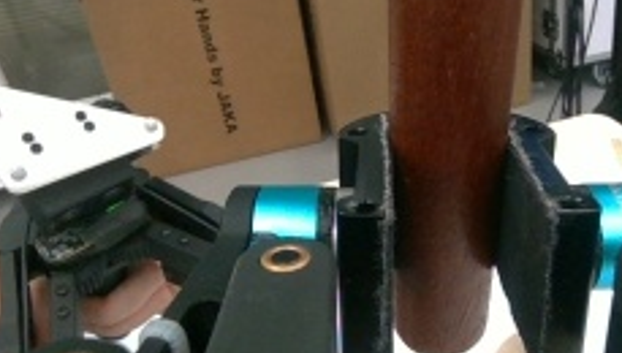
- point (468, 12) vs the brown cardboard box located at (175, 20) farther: brown cardboard box located at (175, 20)
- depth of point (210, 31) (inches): 72.4
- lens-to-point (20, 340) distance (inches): 10.0
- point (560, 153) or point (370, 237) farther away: point (560, 153)
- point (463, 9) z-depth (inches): 3.0
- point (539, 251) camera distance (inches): 3.1
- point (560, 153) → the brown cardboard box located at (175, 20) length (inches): 56.2
